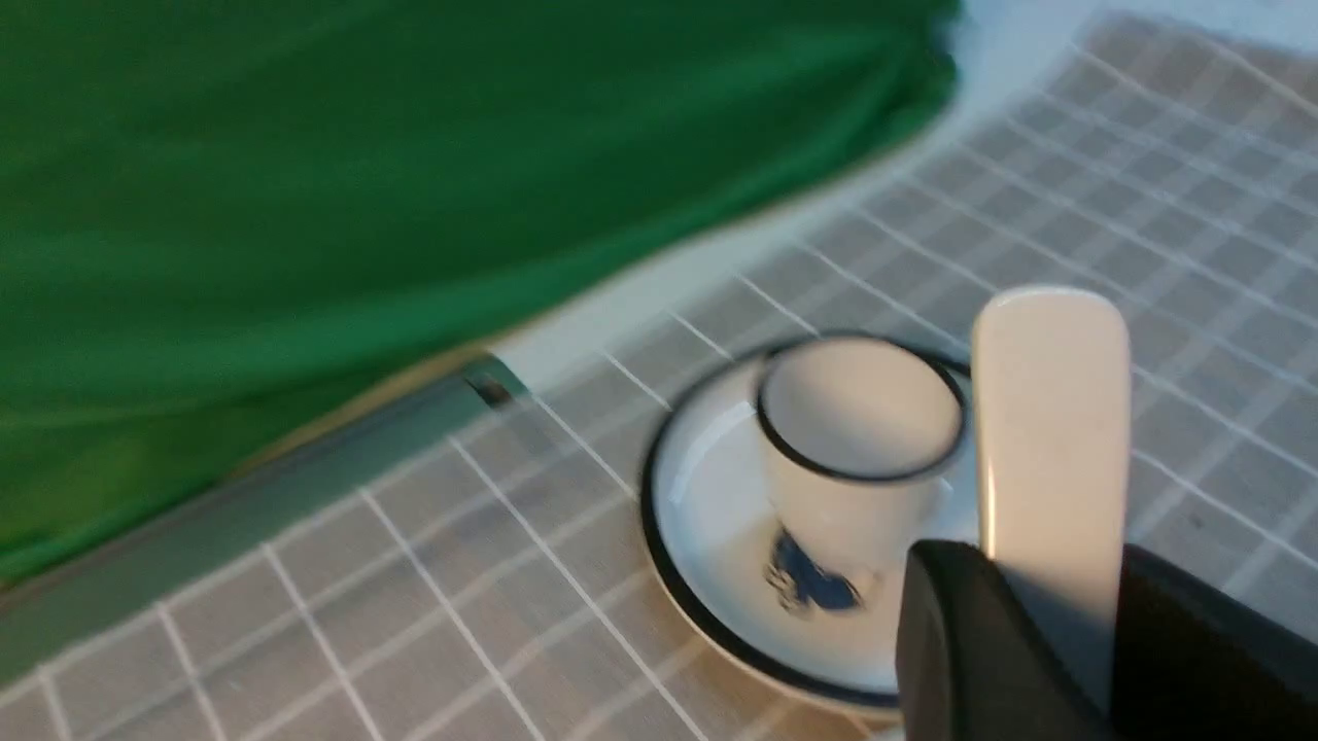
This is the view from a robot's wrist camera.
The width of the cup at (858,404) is 6 centimeters.
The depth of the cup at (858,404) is 35 centimeters.
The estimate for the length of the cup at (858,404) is 10 centimeters.
